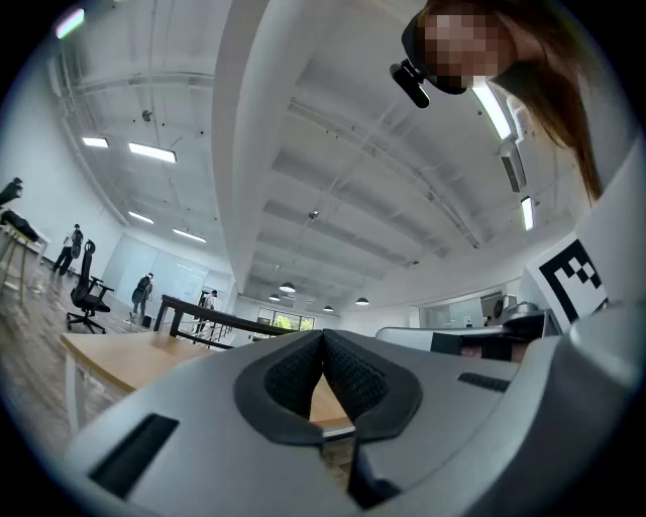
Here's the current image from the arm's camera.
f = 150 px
The camera sees the spot at pixel column 374, row 243 at a depth of 513 cm.
The picture puts the spot at pixel column 452, row 215 at a depth of 298 cm.
Between the spot at pixel column 406, row 303 and the spot at pixel column 304, row 215, the one more in the foreground is the spot at pixel column 304, row 215.
The spot at pixel column 281, row 177 has a depth from the camera of 312 cm.
The z-distance from the camera to the spot at pixel column 443, row 257 is 515 cm.
The depth at the spot at pixel column 243, row 130 is 100 cm.
The Euclidean distance from the spot at pixel column 281, row 177 to the spot at pixel column 452, row 215 measures 415 cm.
